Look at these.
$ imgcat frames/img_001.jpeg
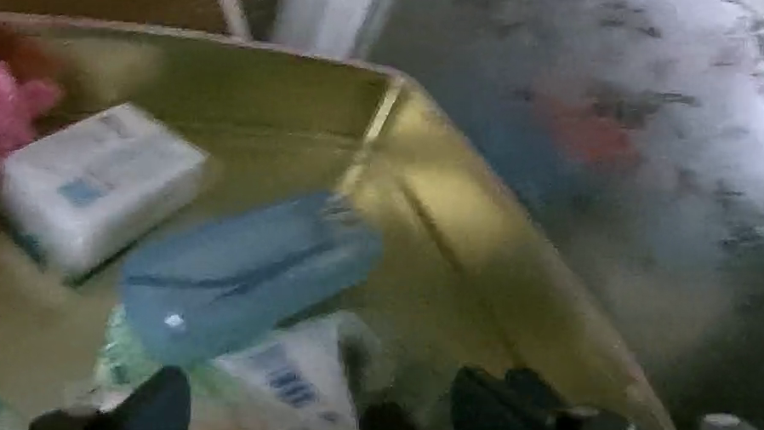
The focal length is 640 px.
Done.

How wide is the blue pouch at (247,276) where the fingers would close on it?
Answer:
0.053 m
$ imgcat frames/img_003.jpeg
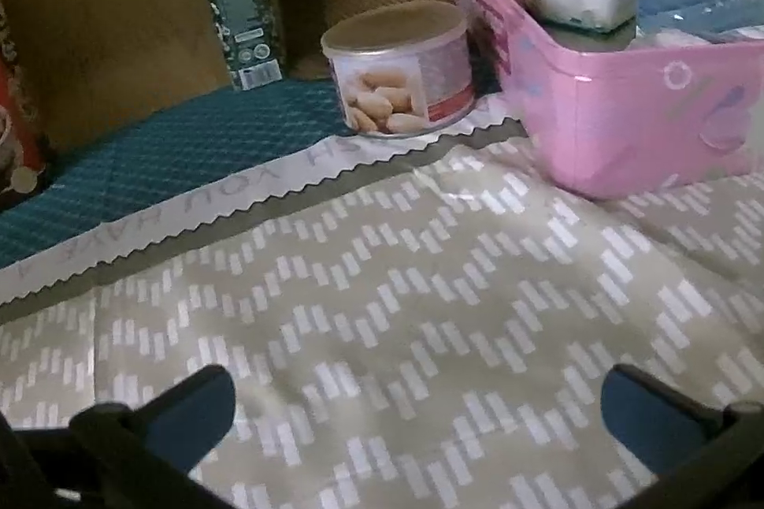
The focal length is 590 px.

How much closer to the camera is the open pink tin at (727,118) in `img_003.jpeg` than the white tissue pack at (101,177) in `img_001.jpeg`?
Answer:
0.036 m
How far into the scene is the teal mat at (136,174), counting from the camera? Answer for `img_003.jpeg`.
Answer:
0.339 m
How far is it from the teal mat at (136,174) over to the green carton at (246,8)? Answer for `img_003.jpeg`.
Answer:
0.154 m
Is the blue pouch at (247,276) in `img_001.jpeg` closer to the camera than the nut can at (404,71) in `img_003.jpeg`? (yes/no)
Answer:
yes
